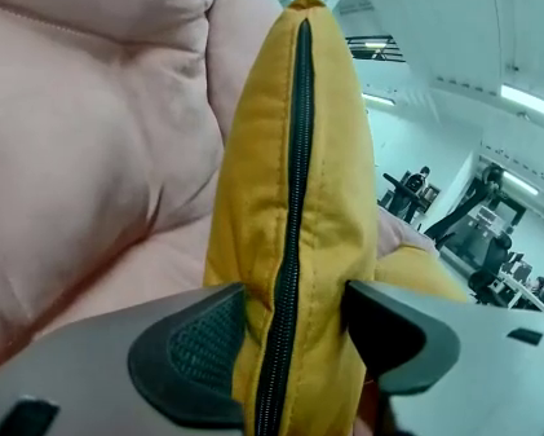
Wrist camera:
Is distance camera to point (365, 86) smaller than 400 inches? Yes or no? Yes.
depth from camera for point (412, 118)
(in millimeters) Its depth is about 3358 millimeters.
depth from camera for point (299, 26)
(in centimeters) I'd say 7.9 centimeters.
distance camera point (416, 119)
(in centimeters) Looks like 329.5 centimeters.
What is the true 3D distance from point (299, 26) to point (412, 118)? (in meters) Best guess: 5.021 meters.
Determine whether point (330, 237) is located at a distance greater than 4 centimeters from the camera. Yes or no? Yes.
